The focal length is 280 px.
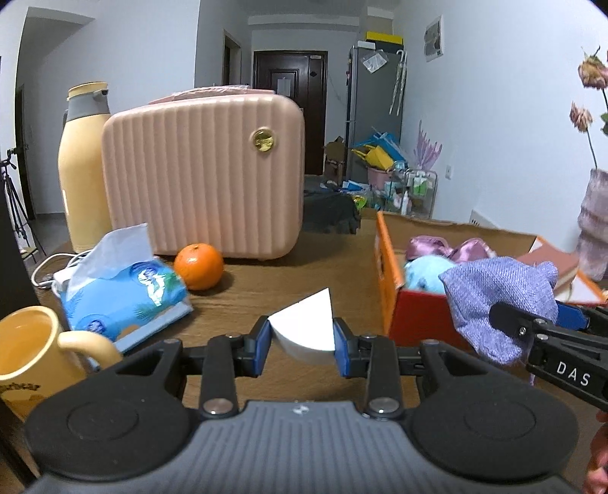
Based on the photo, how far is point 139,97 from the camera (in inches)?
82.27

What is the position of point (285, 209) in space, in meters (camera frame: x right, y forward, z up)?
(-0.022, 0.371, 0.059)

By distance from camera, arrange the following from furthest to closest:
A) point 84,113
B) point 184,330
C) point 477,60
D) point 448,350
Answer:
1. point 477,60
2. point 84,113
3. point 184,330
4. point 448,350

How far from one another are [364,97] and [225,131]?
2701mm

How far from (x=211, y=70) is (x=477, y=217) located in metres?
2.759

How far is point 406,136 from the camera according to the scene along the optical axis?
8.104ft

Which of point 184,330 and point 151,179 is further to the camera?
point 151,179

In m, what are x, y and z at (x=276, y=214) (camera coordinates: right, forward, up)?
(-0.033, 0.373, 0.052)

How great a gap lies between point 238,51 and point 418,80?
8.444 feet

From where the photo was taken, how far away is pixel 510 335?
0.137m

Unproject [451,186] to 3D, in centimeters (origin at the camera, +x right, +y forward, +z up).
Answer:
(95.5, 161.0, 43.1)

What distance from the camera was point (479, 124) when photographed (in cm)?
121.0

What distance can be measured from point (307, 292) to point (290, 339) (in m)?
0.221

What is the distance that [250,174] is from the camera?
0.348 m

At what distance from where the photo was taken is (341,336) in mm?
118

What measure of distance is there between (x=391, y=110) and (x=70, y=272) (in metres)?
2.973

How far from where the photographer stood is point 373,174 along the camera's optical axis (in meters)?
2.563

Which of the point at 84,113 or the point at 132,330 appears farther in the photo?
the point at 84,113

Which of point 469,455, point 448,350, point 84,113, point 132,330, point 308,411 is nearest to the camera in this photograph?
point 469,455

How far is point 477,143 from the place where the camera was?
1.266 metres

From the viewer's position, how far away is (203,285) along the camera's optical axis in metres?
0.335

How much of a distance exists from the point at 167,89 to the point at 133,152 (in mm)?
2440

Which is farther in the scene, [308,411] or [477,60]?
[477,60]
